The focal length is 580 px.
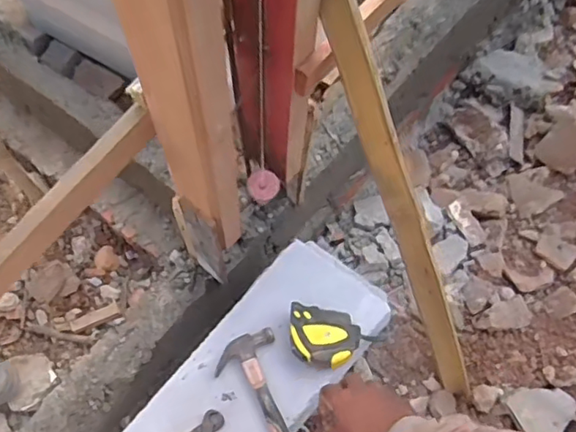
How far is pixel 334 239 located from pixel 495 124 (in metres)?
0.478

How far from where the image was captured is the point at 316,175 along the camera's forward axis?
1.264 metres

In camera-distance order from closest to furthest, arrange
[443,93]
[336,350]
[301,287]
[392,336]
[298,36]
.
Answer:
1. [298,36]
2. [336,350]
3. [301,287]
4. [392,336]
5. [443,93]

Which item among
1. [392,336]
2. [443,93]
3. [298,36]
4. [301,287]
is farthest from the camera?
[443,93]

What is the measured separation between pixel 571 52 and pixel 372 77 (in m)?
1.095

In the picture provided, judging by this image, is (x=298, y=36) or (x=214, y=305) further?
(x=214, y=305)

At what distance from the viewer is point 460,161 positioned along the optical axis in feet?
4.920

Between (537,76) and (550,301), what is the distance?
1.900 ft

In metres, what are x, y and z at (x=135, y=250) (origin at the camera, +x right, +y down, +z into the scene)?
(-0.371, 0.087, 1.387)

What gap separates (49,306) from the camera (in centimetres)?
130.6

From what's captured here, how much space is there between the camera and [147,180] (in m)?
1.360

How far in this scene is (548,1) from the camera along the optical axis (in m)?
1.739

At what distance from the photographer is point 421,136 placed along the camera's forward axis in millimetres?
1574

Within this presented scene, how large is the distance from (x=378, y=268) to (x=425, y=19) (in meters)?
0.557

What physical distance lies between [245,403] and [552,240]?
2.778ft

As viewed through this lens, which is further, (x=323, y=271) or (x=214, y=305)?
(x=214, y=305)

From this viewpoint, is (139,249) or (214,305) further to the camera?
(139,249)

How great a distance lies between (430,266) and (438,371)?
345mm

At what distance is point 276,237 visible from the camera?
126.4cm

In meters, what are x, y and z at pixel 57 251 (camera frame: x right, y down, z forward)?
(-0.567, 0.088, 1.393)

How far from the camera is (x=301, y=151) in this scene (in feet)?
3.358

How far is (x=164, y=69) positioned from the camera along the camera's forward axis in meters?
0.592

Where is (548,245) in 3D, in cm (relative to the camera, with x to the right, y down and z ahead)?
(57.1, 7.8, 136.3)
